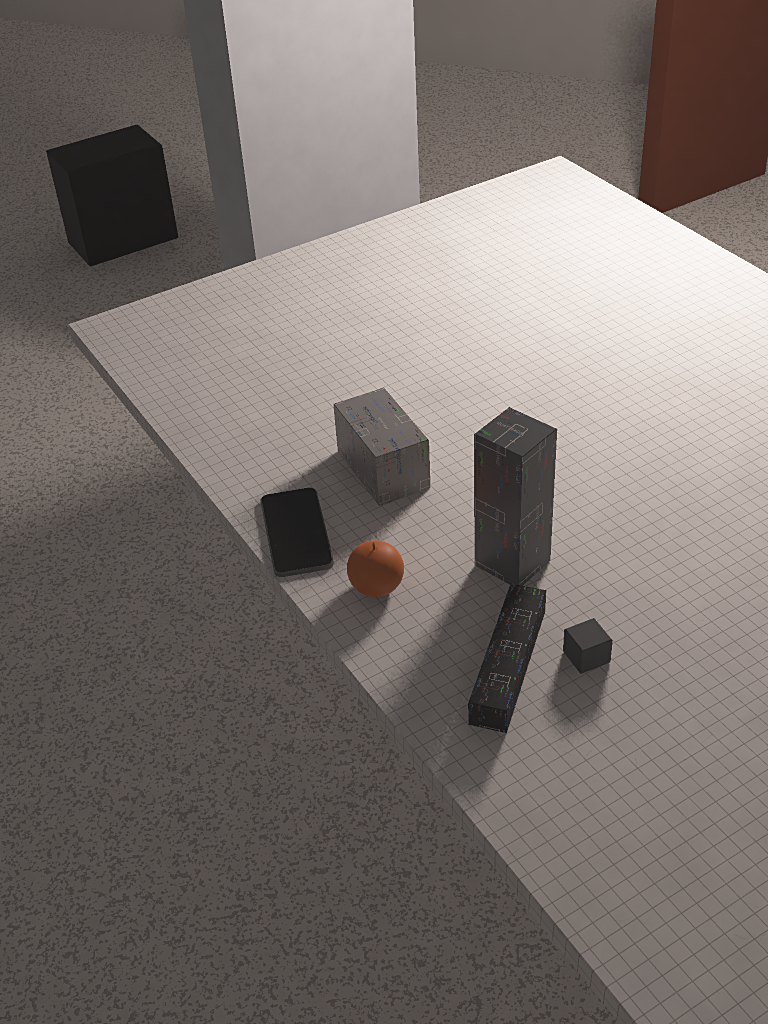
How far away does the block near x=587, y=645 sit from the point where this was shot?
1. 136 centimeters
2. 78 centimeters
1.
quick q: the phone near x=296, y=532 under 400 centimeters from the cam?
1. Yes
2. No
1.
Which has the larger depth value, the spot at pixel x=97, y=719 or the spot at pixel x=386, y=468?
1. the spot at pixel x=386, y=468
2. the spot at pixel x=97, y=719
2.
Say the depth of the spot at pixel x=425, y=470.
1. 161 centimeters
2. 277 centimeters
1.
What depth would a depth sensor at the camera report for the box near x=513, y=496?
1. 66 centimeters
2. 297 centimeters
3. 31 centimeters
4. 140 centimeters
4.
